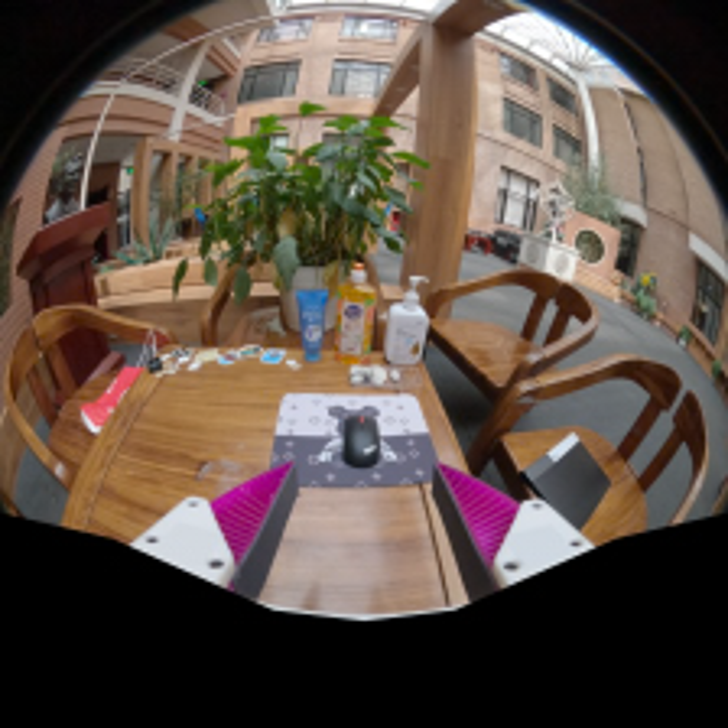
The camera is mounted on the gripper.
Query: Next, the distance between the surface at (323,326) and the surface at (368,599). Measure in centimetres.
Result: 52.2 cm
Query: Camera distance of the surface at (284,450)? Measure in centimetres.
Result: 41.3 cm
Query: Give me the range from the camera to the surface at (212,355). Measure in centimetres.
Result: 61.7 cm
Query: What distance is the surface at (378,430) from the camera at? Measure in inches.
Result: 17.3 in
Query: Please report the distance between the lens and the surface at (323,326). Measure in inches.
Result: 24.1 in
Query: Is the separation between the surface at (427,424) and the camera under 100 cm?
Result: yes
